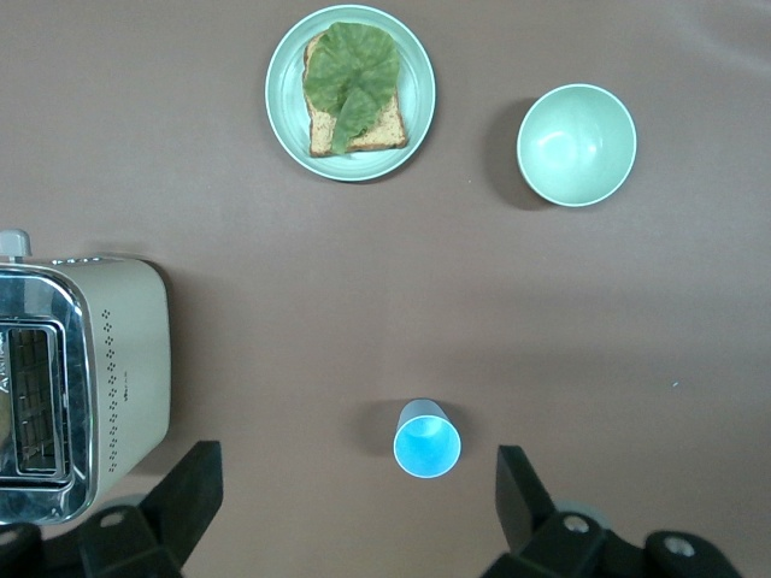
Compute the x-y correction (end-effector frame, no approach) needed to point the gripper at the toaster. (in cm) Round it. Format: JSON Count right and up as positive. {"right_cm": -27, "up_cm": 2}
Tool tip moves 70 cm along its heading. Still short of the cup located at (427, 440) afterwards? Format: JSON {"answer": false}
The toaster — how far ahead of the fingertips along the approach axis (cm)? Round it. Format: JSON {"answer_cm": 26}
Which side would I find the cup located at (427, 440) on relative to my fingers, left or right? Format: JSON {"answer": "right"}
